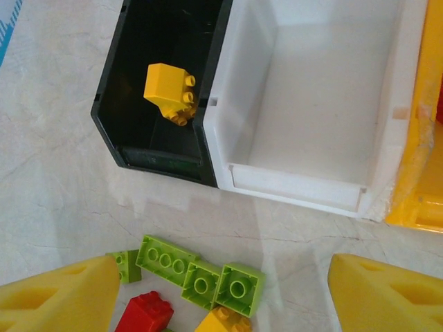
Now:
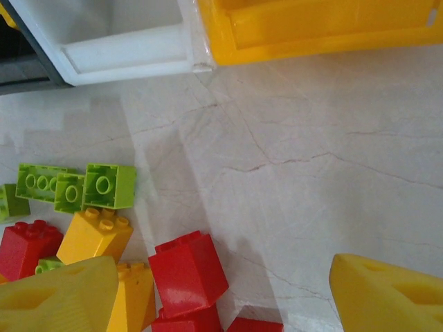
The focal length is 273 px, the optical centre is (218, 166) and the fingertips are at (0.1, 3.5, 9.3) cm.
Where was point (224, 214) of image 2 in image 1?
out of view
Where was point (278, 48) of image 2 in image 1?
out of view
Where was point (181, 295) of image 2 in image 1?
out of view
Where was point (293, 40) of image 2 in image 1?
out of view
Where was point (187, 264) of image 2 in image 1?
out of view
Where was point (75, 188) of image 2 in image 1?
[205, 281]
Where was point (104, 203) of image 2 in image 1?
[235, 307]
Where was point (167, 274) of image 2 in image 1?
out of view
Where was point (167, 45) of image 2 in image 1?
[340, 196]
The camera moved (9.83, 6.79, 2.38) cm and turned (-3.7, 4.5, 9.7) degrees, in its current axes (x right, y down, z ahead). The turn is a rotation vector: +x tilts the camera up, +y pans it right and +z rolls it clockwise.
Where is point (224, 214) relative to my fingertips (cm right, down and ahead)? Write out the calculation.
Same point in image 1: out of view, so can't triangulate
Depth ≈ 18.6 cm
Right of the camera = (x - centre x) * depth / focal length = (224 - 218) * 18.6 / 273 = 0.4 cm
Down from the camera = (y - centre y) * depth / focal length = (214 - 166) * 18.6 / 273 = 3.3 cm
Offset = (right, down, depth) - fingertips = (0.4, 3.3, 18.6) - (0.1, 3.5, 9.3) = (0.3, -0.2, 9.3) cm
Would the fingertips close on that exact spot? no
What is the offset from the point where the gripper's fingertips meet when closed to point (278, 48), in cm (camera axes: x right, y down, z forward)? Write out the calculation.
Same point in image 1: out of view, so can't triangulate
Depth ≈ 14.4 cm
Right of the camera = (x - centre x) * depth / focal length = (278 - 218) * 14.4 / 273 = 3.2 cm
Down from the camera = (y - centre y) * depth / focal length = (48 - 166) * 14.4 / 273 = -6.2 cm
Offset = (right, down, depth) - fingertips = (3.2, -6.2, 14.4) - (0.1, 3.5, 9.3) = (3.1, -9.7, 5.1) cm
Would the fingertips close on that exact spot? no
